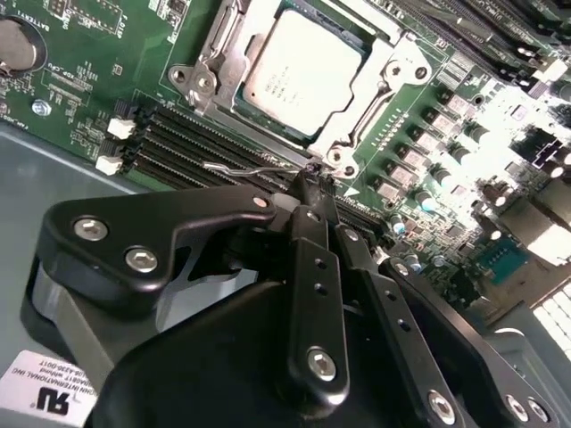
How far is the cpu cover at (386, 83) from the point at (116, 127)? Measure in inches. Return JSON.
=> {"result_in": 4.8}
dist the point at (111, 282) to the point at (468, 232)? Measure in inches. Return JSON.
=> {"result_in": 7.7}
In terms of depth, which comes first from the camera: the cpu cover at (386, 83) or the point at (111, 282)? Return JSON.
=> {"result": "point at (111, 282)"}
